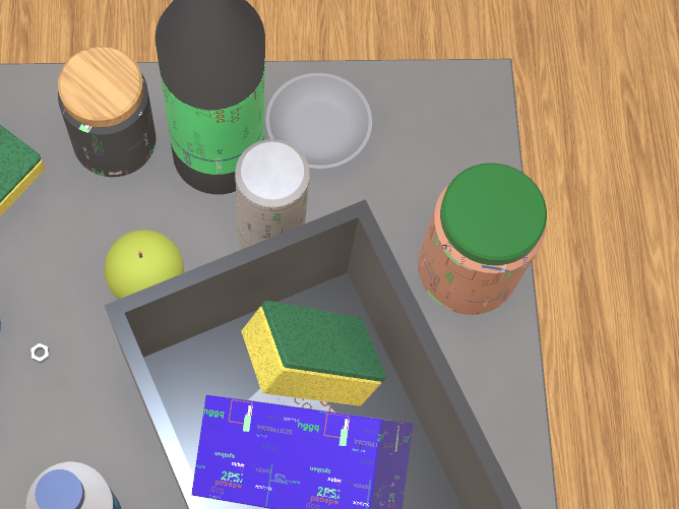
Prompt: Which sits closer to the camera, the point at [203, 388] or the point at [609, 325], in this frame?
a: the point at [203, 388] b: the point at [609, 325]
Response: a

Prompt: Please report the distance between the lens and the can at pixel [270, 190].
a: 86.4 centimeters b: 260.7 centimeters c: 453.0 centimeters d: 150.1 centimeters
Response: a

Prompt: Please tell me the depth of the jar at pixel [107, 111] as seen from the camera.
a: 91.1 centimeters b: 177.4 centimeters
Response: a

Prompt: I wonder if the point at [320, 400] is further away from the camera than the point at [79, 35].
a: Yes b: No
Response: b

Prompt: What is the distance between the camera and the point at [102, 78]?
a: 157.6 centimeters b: 92.0 centimeters
Response: b

Prompt: what is distance between the point at [110, 168] and the can at pixel [270, 190]
a: 12.9 centimeters b: 9.2 centimeters c: 18.2 centimeters d: 25.7 centimeters
Response: c

Prompt: What depth does the camera see the point at [546, 301] at?
a: 93.2 centimeters b: 187.0 centimeters
Response: b

Prompt: how far is it the jar at pixel [107, 111] to the point at [203, 388]
a: 22.4 centimeters b: 39.2 centimeters c: 68.4 centimeters
Response: a

